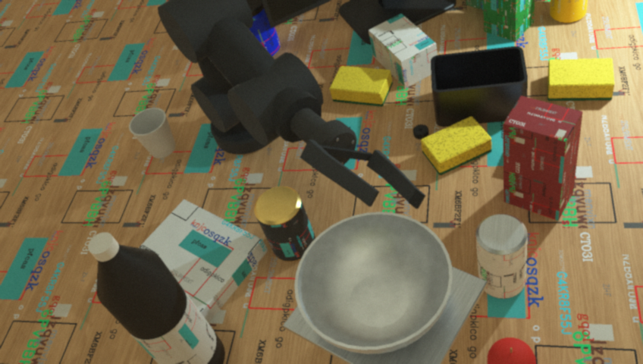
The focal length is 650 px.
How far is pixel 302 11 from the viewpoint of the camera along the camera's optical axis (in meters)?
1.328

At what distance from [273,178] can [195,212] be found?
15.4 cm

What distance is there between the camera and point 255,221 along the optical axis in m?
1.129

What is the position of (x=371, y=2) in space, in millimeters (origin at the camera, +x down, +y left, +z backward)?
(-396, -110, -1443)

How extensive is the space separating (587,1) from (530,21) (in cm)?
10.8

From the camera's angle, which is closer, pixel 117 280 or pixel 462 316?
pixel 462 316

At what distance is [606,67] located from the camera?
1.127 meters

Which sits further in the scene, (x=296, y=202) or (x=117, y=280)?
(x=296, y=202)

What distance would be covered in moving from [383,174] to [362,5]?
1.991ft

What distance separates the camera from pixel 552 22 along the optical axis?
1288 mm

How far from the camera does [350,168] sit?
3.798ft

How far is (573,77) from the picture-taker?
1.128 metres

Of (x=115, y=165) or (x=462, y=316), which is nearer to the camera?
(x=462, y=316)

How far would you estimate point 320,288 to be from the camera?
0.675m

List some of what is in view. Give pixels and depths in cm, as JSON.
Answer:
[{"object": "gear", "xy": [421, 131], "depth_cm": 116.1}, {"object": "can", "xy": [284, 222], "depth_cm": 97.6}, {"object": "box", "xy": [403, 49], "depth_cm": 122.7}, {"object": "sponge", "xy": [361, 86], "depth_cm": 123.7}]

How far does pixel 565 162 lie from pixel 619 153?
0.209 m

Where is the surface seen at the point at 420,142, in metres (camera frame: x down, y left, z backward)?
(-0.071, -0.176, -1.162)

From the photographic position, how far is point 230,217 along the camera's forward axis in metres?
1.146
